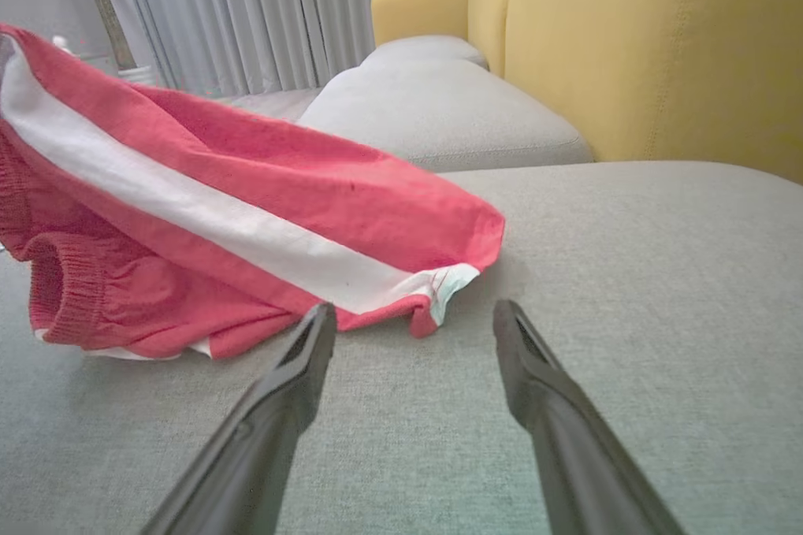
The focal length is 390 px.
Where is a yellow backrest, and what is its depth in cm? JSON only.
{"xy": [700, 63], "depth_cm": 47.7}
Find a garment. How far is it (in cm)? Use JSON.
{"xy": [196, 217], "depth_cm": 19.6}
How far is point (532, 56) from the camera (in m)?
1.044
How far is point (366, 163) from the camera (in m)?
0.255
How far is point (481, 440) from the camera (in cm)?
16.5
